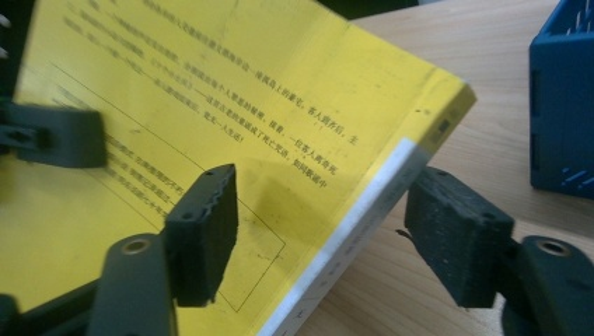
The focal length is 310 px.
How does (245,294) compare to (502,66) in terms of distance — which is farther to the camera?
(502,66)

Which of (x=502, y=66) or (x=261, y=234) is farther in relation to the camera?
(x=502, y=66)

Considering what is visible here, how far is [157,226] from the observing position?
12.7 centimetres

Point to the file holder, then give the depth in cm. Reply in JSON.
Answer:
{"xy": [565, 105], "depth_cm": 13.2}

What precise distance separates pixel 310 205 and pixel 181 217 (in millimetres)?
48

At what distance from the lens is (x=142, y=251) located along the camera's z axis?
61mm

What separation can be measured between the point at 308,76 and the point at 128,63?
0.079 m

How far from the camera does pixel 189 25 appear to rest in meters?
0.117

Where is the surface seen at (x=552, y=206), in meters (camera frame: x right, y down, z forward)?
(0.136, 0.021, 0.161)

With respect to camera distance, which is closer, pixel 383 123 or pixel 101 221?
pixel 383 123

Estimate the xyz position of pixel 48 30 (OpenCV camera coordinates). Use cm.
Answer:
(-11.4, -6.3, 13.9)

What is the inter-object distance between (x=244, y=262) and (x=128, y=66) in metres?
0.094

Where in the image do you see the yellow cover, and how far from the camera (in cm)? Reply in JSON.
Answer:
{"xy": [231, 90], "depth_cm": 11.3}

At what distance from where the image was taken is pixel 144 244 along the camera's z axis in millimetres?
63

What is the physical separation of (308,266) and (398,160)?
4.4 centimetres

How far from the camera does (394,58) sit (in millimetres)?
91

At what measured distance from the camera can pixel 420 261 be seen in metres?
0.171

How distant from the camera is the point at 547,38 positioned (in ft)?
0.399

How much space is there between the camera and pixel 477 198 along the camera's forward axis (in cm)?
7.3
